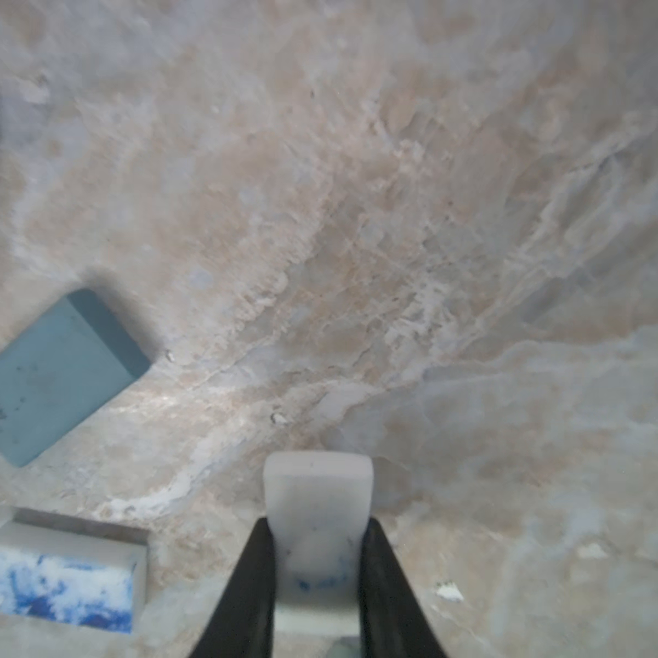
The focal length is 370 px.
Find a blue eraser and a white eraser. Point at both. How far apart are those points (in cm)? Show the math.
Blue eraser: pixel (68, 364), depth ≈ 9.0 cm
White eraser: pixel (61, 577), depth ≈ 10.8 cm
Gap in the image plane ≈ 6.1 cm
Depth gap = 10.8 - 9.0 = 1.8 cm
Distance = √(gap in the image plane² + depth gap²) = √(6.1² + 1.8²) = 6.4 cm
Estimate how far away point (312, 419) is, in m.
0.10
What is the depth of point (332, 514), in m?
0.08
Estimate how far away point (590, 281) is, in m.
0.09
